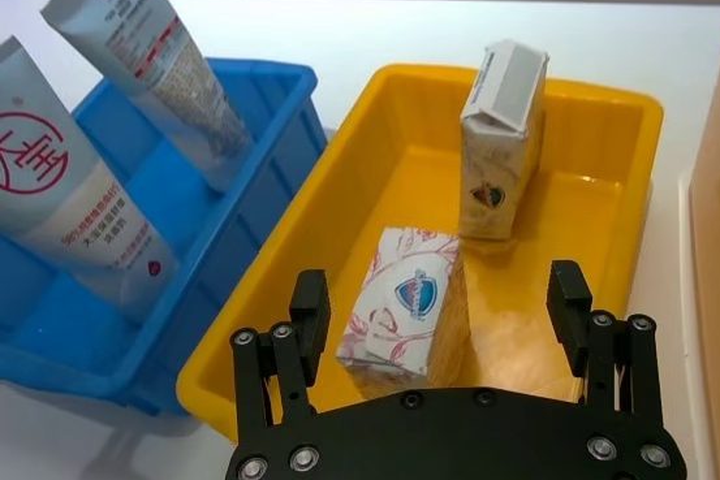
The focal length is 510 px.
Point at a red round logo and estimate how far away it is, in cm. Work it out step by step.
Location: (33, 156)
Edge pixels: (34, 115), (34, 193)
Span in the image = 193 − 115 = 78 px
Physical span ≈ 3.6 cm
Depth = focal length × physical span ÷ span in the image = 510 × 3.6 ÷ 78 = 23.5 cm
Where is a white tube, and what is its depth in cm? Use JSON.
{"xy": [65, 208], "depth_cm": 24.9}
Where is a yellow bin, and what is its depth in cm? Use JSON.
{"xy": [388, 169], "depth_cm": 37.2}
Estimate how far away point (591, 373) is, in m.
0.143
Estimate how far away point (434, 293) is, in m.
0.197
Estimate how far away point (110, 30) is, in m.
0.238
